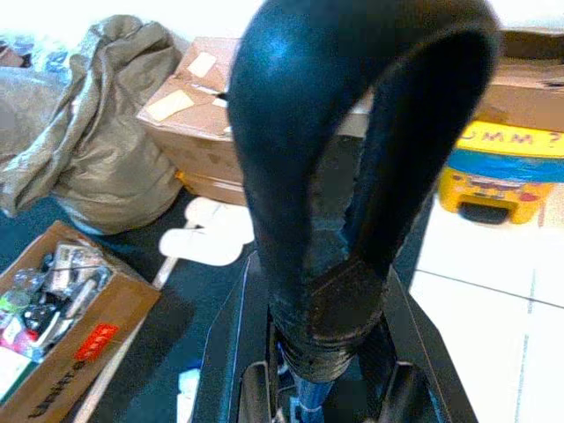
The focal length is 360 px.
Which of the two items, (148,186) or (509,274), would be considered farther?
(148,186)

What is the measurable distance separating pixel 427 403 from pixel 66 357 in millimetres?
980

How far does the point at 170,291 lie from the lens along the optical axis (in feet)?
3.289

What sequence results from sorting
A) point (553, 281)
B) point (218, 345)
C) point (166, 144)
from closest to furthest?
point (218, 345), point (553, 281), point (166, 144)

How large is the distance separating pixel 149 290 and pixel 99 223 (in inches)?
10.06

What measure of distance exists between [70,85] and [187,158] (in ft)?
1.048

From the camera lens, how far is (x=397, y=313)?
0.073 meters

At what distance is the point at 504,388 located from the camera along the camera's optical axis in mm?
680

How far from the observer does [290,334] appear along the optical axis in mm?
68

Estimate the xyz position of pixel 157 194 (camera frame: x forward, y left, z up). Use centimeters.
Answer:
(104.9, 36.2, 4.4)

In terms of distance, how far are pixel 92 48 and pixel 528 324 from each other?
1.142 metres

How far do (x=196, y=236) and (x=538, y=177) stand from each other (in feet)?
2.772

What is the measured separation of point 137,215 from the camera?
1.052 metres

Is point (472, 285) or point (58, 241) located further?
point (58, 241)

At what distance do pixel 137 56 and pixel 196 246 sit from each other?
0.540 m

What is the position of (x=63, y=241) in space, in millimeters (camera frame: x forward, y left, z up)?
(1044, 635, -92)

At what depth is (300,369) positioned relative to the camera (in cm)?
8.3

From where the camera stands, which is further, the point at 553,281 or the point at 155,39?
the point at 155,39

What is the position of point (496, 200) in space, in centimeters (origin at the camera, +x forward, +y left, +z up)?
(79.5, -48.1, 2.0)

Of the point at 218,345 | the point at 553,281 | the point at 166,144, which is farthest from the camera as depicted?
the point at 166,144

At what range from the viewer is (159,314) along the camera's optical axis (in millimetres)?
975

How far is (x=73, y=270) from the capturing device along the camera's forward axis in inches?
40.40

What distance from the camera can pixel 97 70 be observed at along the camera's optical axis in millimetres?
862
